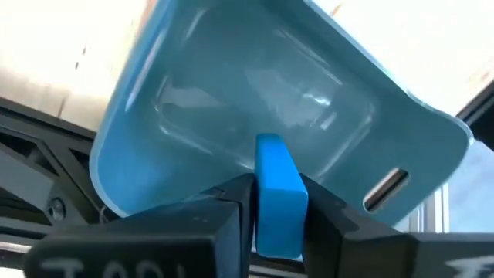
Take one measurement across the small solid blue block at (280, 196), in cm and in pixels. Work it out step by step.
Actual size ≈ 1.5 cm
Opposite edges: (258, 196), (307, 196)
Apparent size = 307 - 258 = 49 px
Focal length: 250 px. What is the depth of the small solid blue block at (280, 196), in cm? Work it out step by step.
Distance = focal length × actual size / apparent size = 250 × 1.5 / 49 = 7.7 cm
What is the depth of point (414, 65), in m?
0.162
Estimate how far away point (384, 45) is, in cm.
14.9
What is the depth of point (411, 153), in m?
0.139
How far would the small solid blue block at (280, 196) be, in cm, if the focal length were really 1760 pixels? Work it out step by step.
Distance = focal length × actual size / apparent size = 1760 × 1.5 / 49 = 53.9 cm
